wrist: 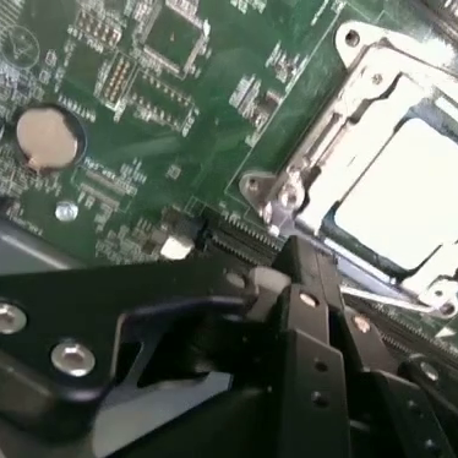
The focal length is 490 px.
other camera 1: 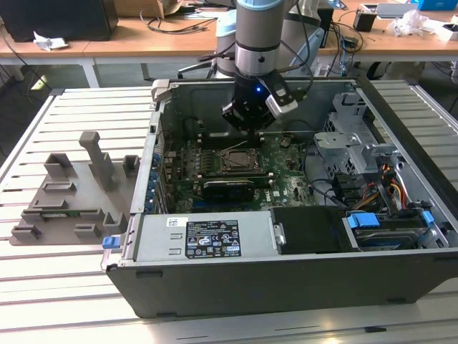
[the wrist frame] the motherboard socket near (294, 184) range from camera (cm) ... 17
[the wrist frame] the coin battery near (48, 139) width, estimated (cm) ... 2
